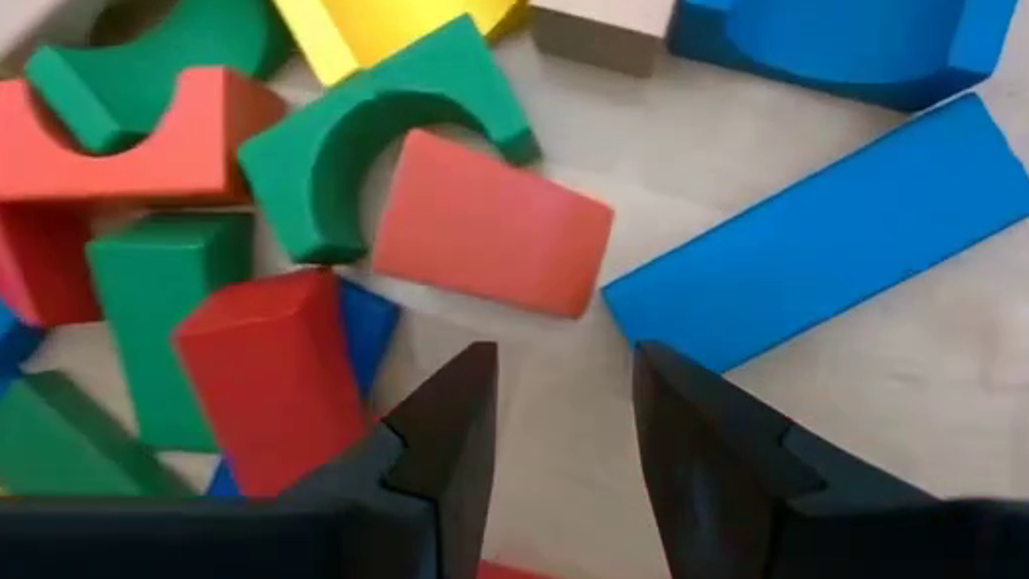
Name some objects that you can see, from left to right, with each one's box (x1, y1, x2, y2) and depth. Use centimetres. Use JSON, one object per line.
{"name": "green rectangular block", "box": [87, 212, 254, 452], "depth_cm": 15.4}
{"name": "red rectangular block", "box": [172, 270, 367, 498], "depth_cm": 13.4}
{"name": "blue arch block", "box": [208, 278, 402, 498], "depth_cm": 15.5}
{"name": "green arch block", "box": [238, 16, 539, 264], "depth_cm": 14.0}
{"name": "red rectangular block", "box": [373, 131, 613, 317], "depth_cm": 13.4}

